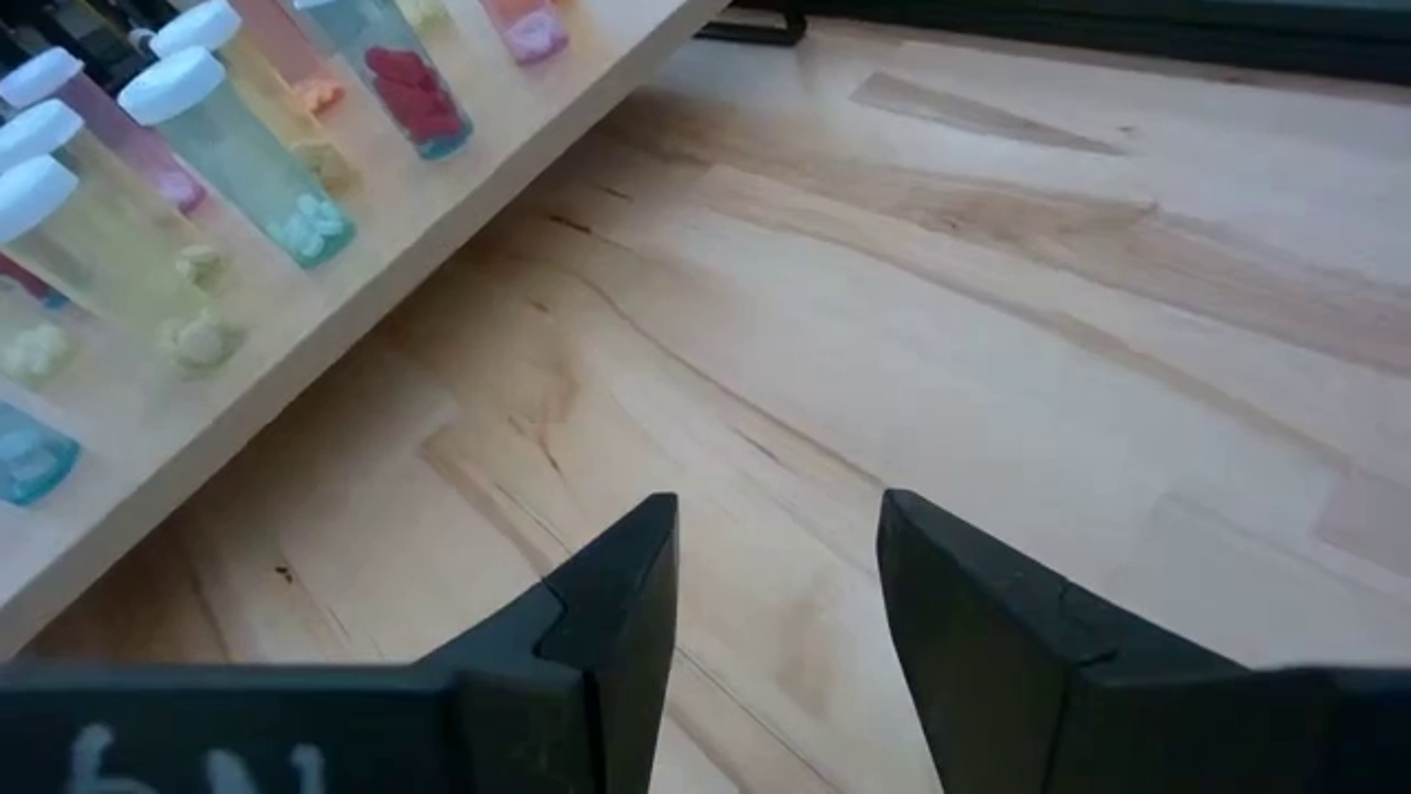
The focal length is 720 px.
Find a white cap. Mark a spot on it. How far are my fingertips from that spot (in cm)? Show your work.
Where the fingertips would meet: at (787, 518), depth ~ 10.9 cm
White cap: at (179, 80), depth ~ 19.2 cm
Forward = object depth - fingertip depth = 19.2 - 10.9 = 8.3 cm
Right of the fingertips ~ -15.7 cm
Down from the fingertips ~ -10.4 cm
Total distance = sqrt(forward**2 + right**2 + down**2) = sqrt(8.3**2 + (-15.7)**2 + (-10.4)**2) = 20.6 cm
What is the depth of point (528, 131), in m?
0.243
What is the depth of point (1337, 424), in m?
0.149
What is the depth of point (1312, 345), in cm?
16.1
